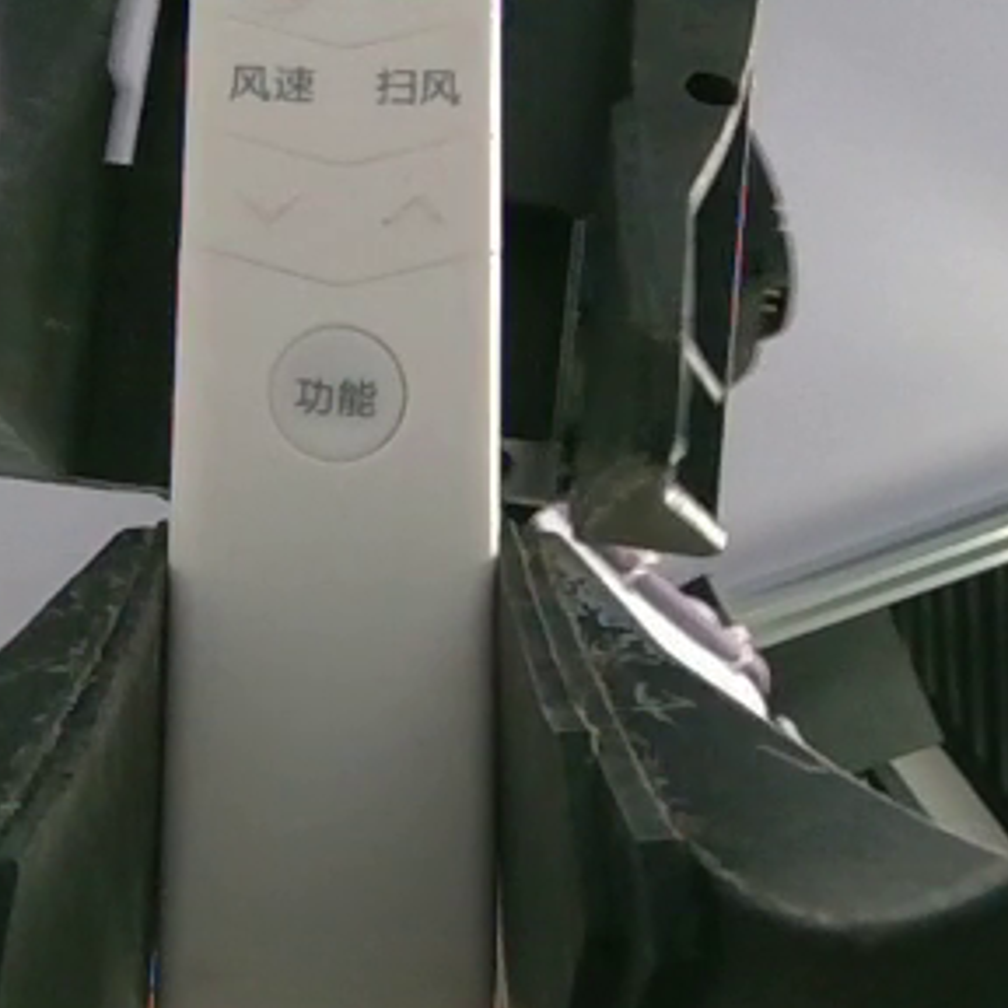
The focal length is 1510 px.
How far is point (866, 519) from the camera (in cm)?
94.0
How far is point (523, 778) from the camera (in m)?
0.116
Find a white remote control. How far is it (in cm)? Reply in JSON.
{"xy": [337, 194], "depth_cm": 13.7}
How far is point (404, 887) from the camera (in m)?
0.124
